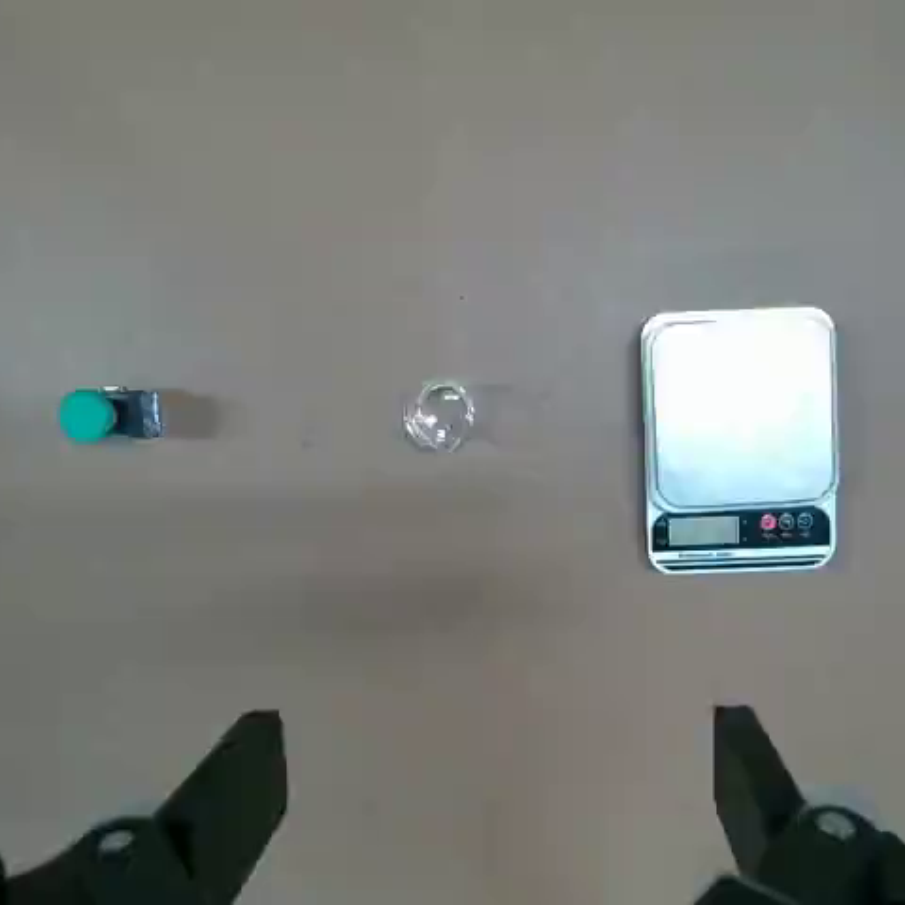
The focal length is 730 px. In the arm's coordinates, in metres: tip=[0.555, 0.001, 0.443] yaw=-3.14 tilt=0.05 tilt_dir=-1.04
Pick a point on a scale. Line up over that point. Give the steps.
Scale: pixel (738, 381)
Going straight down, the gripper lands at: (549, 482)
Offset right in the picture ≈ 0.142 m
Offset up in the picture ≈ 0.079 m
Picture right, in the arm's axes = (cos(yaw), sin(yaw)) = (cos(-3.14), sin(-3.14)) = (-1.000, -0.002)
Picture up, in the arm's axes = (-sin(yaw), cos(yaw)) = (0.002, -1.000)
Move = offset right · picture right + offset up · picture up = 0.142 · (-1.000, -0.002) + 0.079 · (0.002, -1.000) = (-0.142, -0.079) m
Target = tip + move = (0.555, 0.001) + (-0.142, -0.079) = (0.413, -0.078) m
Length of the move = √((-0.142)² + (-0.079)²) = 0.162 m
Lined up already (within 0.02 m)? 0.162 ≥ 0.02, so no
